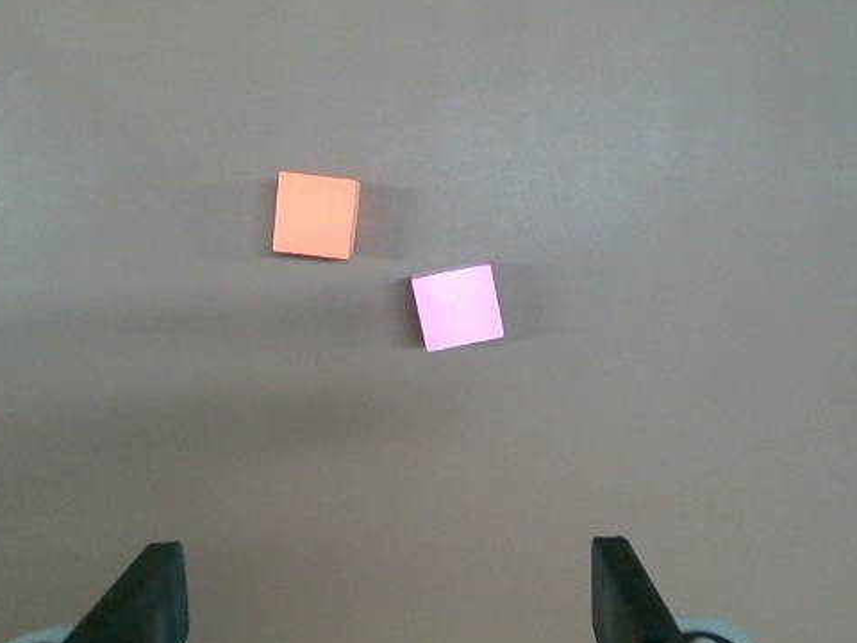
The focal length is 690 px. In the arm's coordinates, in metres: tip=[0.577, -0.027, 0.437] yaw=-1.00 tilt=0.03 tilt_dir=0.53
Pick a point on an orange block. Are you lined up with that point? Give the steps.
Orange block: pixel (318, 215)
Where the gripper would land: (418, 321)
Gap right in the picture: about -0.073 m
Gap up in the picture: about 0.091 m
Picture right, in the arm's axes = (cos(yaw), sin(yaw)) = (cos(-1.00), sin(-1.00)) = (0.540, -0.841)
Picture up, in the arm's axes = (-sin(yaw), cos(yaw)) = (0.841, 0.540)
Move = gap right * picture right + gap up * picture up = -0.073 * (0.540, -0.841) + 0.091 * (0.841, 0.540) = (0.037, 0.111) m
Goal = tip + move = (0.577, -0.027) + (0.037, 0.111) = (0.614, 0.084) m
Length of the move = sqrt(0.037^2 + 0.111^2) = 0.117 m
Lined up (within 0.02 m)? 0.117 >= 0.02, so no
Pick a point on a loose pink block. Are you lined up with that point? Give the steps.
Loose pink block: pixel (456, 309)
Where the gripper would land: (418, 321)
Gap right in the picture: about 0.031 m
Gap up in the picture: about 0.016 m
Picture right, in the arm's axes = (cos(yaw), sin(yaw)) = (cos(-1.00), sin(-1.00)) = (0.540, -0.841)
Picture up, in the arm's axes = (-sin(yaw), cos(yaw)) = (0.841, 0.540)
Move = gap right * picture right + gap up * picture up = 0.031 * (0.540, -0.841) + 0.016 * (0.841, 0.540) = (0.030, -0.017) m
Goal = tip + move = (0.577, -0.027) + (0.030, -0.017) = (0.607, -0.044) m
Length of the move = sqrt(0.030^2 + (-0.017)^2) = 0.034 m
Lined up (within 0.02 m)? 0.034 >= 0.02, so no
